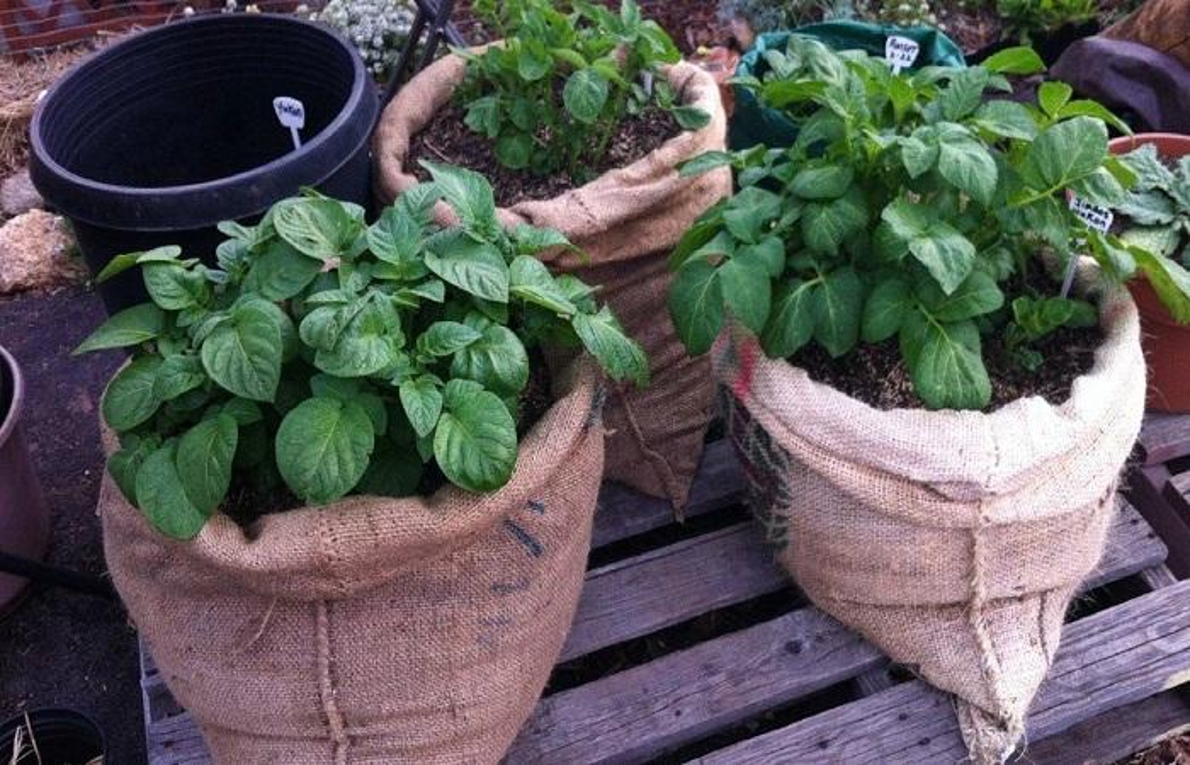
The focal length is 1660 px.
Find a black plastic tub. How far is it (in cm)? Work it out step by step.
Location: (199, 133)
Edges: (39, 187), (369, 79)
Size in pixels = √((369 − 39)² + (187 − 79)²) = 347 px
Physical size ≈ 45.4 cm
Depth = focal length × physical size / size in pixels = 1660 × 45.4 / 347 = 217.2 cm
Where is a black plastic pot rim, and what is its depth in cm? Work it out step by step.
Location: (213, 184)
Edges: (53, 174), (369, 92)
Size in pixels = √((369 − 53)² + (174 − 92)²) = 326 px
Physical size ≈ 38.8 cm
Depth = focal length × physical size / size in pixels = 1660 × 38.8 / 326 = 197.6 cm
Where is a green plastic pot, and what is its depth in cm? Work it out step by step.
Location: (838, 39)
Edges: (731, 116), (932, 28)
Size in pixels = √((932 − 731)² + (116 − 28)²) = 219 px
Physical size ≈ 29.8 cm
Depth = focal length × physical size / size in pixels = 1660 × 29.8 / 219 = 225.9 cm
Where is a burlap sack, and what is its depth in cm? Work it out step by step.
Location: (614, 264)
Edges: (454, 56), (696, 468)
Size in pixels = √((696 − 454)² + (468 − 56)²) = 478 px
Physical size ≈ 60.5 cm
Depth = focal length × physical size / size in pixels = 1660 × 60.5 / 478 = 210.1 cm
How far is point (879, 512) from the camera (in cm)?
181.0
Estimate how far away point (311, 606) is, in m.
1.737
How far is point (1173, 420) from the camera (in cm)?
216.1
